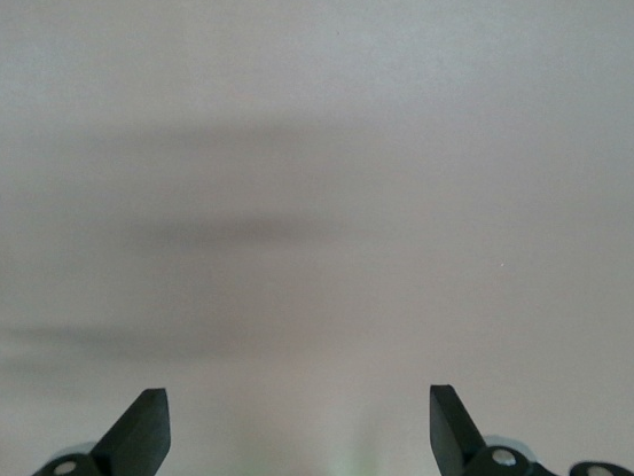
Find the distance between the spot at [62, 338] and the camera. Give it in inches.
About 23.6 in.
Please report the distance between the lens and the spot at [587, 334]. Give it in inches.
About 22.9 in.
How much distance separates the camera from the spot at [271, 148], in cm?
About 51.2 cm.
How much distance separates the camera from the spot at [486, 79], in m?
About 0.481 m.
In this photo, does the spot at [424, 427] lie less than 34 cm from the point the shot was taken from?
No.
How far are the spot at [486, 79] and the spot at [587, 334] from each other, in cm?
About 36.6 cm.
